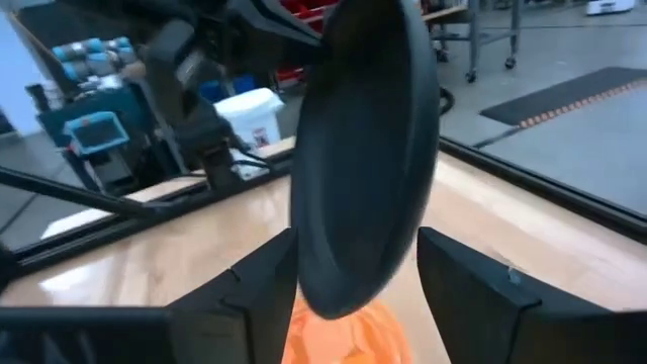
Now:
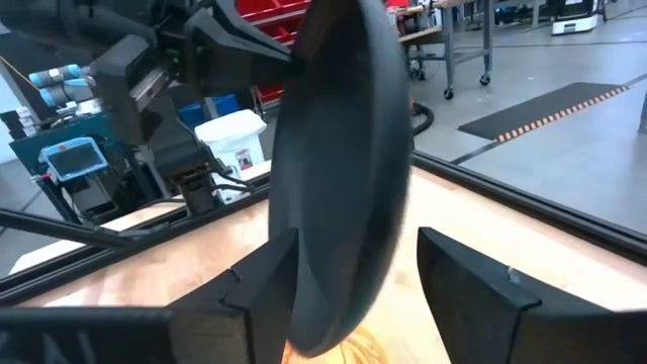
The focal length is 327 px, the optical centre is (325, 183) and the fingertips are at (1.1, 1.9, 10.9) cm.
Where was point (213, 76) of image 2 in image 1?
[247, 58]
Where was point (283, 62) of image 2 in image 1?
[314, 47]
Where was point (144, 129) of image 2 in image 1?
[184, 108]
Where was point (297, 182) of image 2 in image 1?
[321, 167]
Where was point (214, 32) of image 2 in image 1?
[251, 16]
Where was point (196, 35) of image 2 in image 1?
[234, 19]
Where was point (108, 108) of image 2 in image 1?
[130, 84]
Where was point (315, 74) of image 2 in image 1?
[344, 60]
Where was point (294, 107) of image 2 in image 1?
[320, 92]
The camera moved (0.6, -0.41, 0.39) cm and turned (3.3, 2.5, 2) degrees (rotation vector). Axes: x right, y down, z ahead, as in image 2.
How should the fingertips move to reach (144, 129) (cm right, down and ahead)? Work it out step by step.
Same point in image 1: (184, 108)
Lens distortion: too large to triangulate
Estimated depth ≈ 19.6 cm
Right of the camera ≈ -11.0 cm
Down from the camera ≈ -3.2 cm
From the fingertips = (right, down, depth) − fingertips = (-11.0, -3.2, 19.6) − (1.1, 1.9, 10.9) = (-12.1, -5.1, 8.7) cm
Is that point where the fingertips would close? no
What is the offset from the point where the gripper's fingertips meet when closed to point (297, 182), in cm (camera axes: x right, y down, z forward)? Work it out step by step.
Same point in image 1: (321, 167)
Lens distortion: small
Corrected for the turn = (321, 167) rotated by (-3.3, -2.5, -2) degrees = (306, 186)
Parallax in x = 306 − 297 = 9 px, too small to triangulate
Estimated depth ≈ 22.9 cm
Right of the camera = (x − centre x) × depth / focal length = (297 − 325) × 22.9 / 327 = -2.0 cm
Down from the camera = (y − centre y) × depth / focal length = (182 − 183) × 22.9 / 327 = -0.1 cm
From the fingertips = (right, down, depth) − fingertips = (-2.0, -0.1, 22.9) − (1.1, 1.9, 10.9) = (-3.1, -2.0, 12.0) cm
Is that point where the fingertips would close? no
